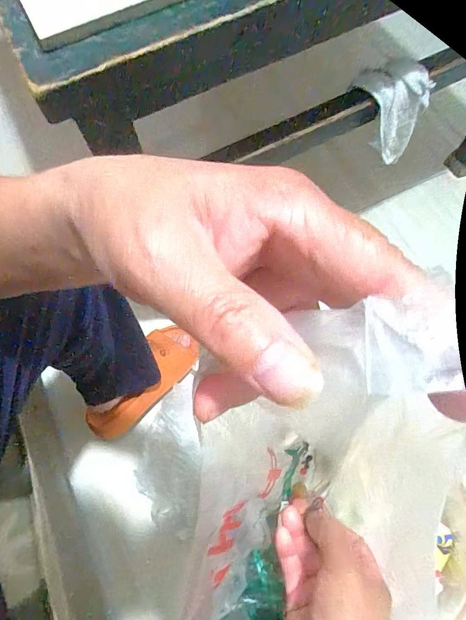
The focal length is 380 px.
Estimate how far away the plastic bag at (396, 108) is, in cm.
52.4
